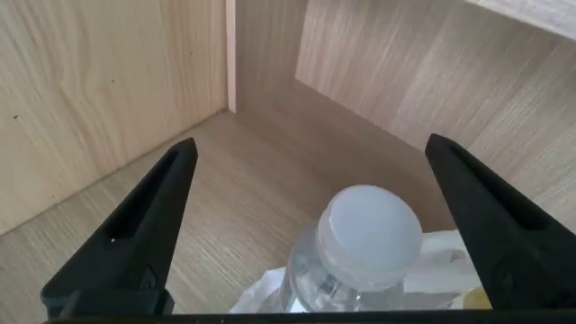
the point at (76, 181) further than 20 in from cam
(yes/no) no
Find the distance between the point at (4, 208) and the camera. 27.9 cm
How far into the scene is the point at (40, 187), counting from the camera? 30.0 cm
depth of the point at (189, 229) 29.6 cm
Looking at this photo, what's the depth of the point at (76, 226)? 27.9 cm
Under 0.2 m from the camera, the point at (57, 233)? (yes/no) no
